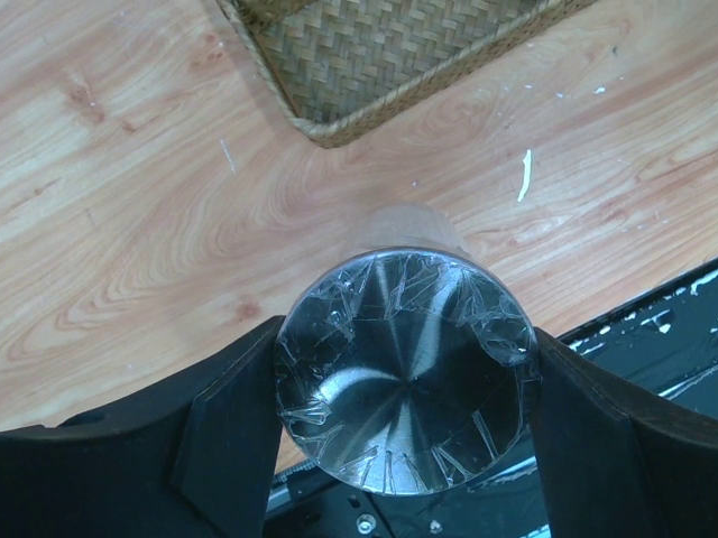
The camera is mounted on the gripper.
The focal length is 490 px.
[request] Tell me the distance from the camera to the point at (478, 59). (in inches) Answer in JSON.
[reply] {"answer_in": 10.7}
[request] Am I right that the point at (677, 483) is closer to the camera than the point at (270, 146), or not? Answer in JSON.
[reply] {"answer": true}
[request] Estimate the distance between the camera and the point at (350, 222). (in inches) Answer in JSON.
[reply] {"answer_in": 12.8}
